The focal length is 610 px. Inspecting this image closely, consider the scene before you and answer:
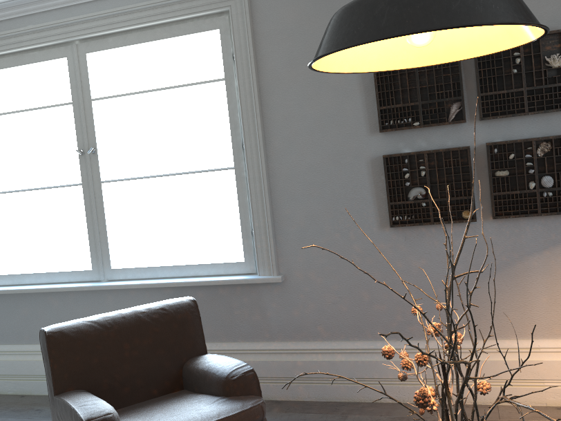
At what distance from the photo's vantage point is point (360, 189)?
3599mm

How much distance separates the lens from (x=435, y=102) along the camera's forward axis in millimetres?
3419

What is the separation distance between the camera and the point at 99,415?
2.44 meters

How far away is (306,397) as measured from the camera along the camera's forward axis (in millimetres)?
3780

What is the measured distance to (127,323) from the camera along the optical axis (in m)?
3.04

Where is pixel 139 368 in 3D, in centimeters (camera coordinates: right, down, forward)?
(-69, 77, 302)

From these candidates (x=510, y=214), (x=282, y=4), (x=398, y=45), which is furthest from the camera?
(x=282, y=4)

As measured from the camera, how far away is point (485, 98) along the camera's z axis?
3347 mm

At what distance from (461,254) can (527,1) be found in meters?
1.40

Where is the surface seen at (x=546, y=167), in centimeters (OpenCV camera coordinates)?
(139, -22, 325)

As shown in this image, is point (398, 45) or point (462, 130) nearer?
point (398, 45)

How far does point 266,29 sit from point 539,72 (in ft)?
5.07

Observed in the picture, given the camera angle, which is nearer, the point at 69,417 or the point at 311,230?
the point at 69,417

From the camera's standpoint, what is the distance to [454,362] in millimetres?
1181

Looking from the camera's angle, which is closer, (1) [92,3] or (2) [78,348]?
(2) [78,348]

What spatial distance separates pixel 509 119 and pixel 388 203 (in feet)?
2.57

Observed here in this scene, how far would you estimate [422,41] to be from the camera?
4.33 feet

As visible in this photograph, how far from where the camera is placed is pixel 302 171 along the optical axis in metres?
3.68

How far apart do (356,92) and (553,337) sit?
172 centimetres

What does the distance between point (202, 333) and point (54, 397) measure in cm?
79

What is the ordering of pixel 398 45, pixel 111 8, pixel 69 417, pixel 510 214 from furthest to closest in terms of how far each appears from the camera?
pixel 111 8, pixel 510 214, pixel 69 417, pixel 398 45

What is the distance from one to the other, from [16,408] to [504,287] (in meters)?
3.23

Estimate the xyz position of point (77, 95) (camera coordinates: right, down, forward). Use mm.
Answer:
(-1378, -784, 4099)
